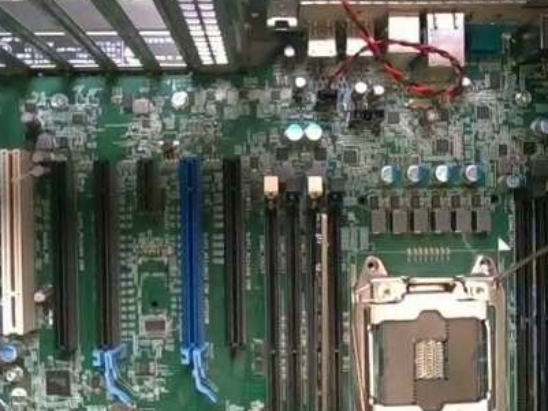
the spot at (422, 234) depth value: 266 millimetres
the spot at (473, 119) depth: 269 millimetres
the spot at (335, 116) camera depth: 269 millimetres
depth reading for the spot at (327, 62): 263 millimetres
distance camera to the spot at (215, 301): 264 millimetres
the spot at (535, 180) depth from viewpoint: 264 millimetres
distance camera to the spot at (94, 171): 260 millimetres
the spot at (94, 171) to the spot at (215, 301) dist: 85 millimetres
